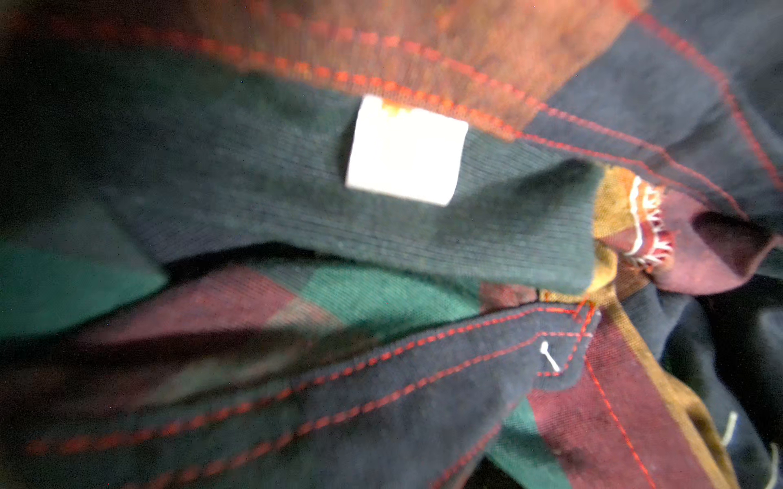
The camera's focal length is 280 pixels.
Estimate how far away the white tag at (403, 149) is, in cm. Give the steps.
Actual span ≈ 2.4 cm
Edges: (353, 140), (460, 161)
Apparent span = √((460 - 353)² + (161 - 140)²) = 109 px
Distance = focal length × actual span / apparent span = 280 × 2.4 / 109 = 6.2 cm
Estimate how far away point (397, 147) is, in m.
0.058
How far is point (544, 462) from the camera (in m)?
0.061
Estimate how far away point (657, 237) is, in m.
0.085
